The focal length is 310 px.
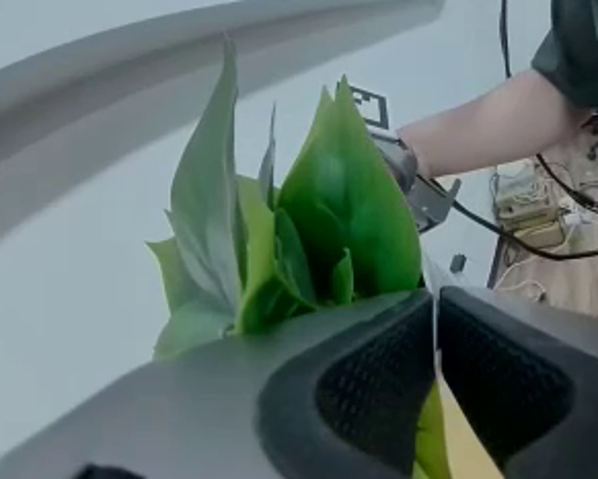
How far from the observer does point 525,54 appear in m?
1.538

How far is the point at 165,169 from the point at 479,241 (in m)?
1.332

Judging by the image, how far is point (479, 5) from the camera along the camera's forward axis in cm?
154.0

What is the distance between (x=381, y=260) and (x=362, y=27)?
1.113 m

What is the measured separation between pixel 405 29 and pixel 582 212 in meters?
1.412

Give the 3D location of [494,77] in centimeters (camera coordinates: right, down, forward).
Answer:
(132.8, -112.5, 167.2)

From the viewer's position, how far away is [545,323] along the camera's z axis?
0.067 metres

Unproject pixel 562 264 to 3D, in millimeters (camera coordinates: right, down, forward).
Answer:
(1237, 213, 1192)

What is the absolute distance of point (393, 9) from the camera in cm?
103.8

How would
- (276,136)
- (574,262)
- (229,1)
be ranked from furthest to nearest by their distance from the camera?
1. (574,262)
2. (276,136)
3. (229,1)

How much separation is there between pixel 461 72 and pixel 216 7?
4.765ft

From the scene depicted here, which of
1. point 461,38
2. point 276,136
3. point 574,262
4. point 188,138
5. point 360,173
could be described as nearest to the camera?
point 360,173

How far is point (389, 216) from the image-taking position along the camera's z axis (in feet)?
0.366

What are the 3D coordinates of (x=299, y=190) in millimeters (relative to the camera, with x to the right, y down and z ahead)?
(0, -18, 122)

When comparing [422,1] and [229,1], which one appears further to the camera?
[422,1]

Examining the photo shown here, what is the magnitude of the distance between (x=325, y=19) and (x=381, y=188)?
96.5 centimetres

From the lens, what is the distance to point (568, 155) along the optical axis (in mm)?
1610

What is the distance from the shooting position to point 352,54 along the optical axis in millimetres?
893

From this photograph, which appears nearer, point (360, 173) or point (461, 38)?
point (360, 173)

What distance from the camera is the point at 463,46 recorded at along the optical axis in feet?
4.667

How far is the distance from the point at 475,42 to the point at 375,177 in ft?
7.251

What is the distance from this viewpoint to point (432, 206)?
26.2 centimetres
